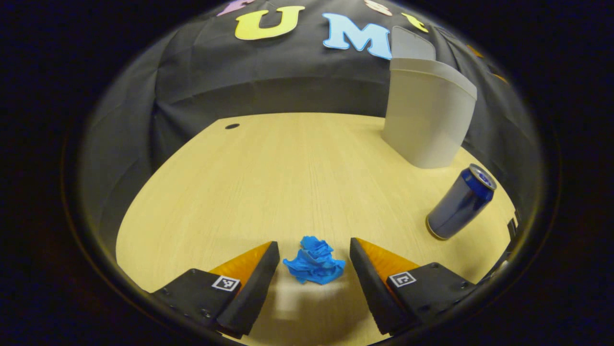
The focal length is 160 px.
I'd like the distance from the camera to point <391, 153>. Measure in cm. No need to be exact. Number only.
33
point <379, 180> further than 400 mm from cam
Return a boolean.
False
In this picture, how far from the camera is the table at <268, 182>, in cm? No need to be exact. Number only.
23
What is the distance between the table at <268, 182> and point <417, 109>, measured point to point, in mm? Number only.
331
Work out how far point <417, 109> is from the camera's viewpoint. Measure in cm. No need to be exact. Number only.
22
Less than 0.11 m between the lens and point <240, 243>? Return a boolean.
False
